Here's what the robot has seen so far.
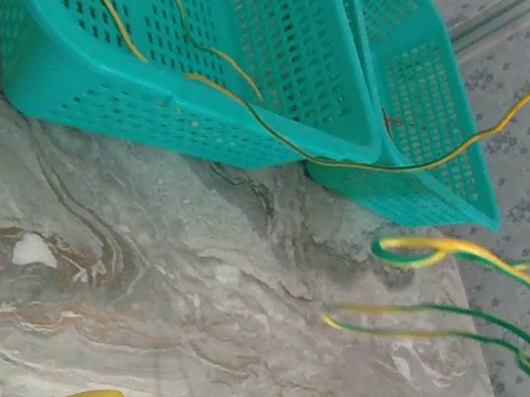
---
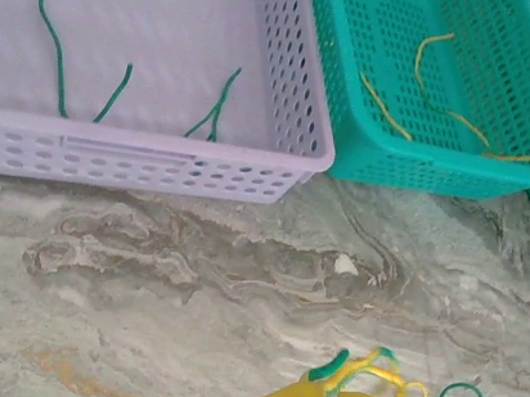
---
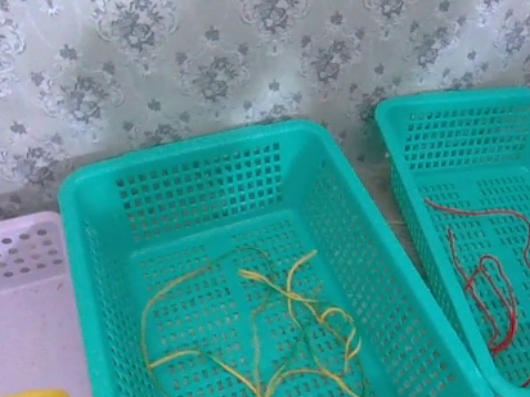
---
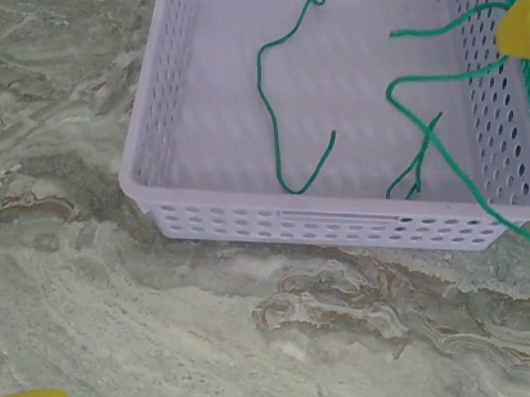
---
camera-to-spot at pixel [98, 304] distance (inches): 13.5
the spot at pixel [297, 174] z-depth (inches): 15.3
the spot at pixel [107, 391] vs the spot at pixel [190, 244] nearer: spot at pixel [107, 391]
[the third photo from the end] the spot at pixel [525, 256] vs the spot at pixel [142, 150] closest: spot at pixel [142, 150]
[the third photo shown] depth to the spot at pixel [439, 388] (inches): 15.0
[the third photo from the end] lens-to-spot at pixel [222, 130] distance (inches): 16.2
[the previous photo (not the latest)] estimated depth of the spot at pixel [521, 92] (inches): 22.6
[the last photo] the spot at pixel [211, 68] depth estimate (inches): 17.3
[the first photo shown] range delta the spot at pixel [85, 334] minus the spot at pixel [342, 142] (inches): -2.5
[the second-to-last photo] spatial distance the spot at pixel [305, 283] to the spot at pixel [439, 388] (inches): 7.1
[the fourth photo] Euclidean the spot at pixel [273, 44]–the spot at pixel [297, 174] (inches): 5.2
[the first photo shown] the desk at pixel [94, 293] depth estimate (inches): 11.2
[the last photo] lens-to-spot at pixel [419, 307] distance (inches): 13.3
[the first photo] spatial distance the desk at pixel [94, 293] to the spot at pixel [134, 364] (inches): 1.8
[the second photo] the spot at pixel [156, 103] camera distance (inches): 15.7
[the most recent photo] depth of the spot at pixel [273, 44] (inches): 17.8
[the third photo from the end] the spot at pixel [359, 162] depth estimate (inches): 15.3
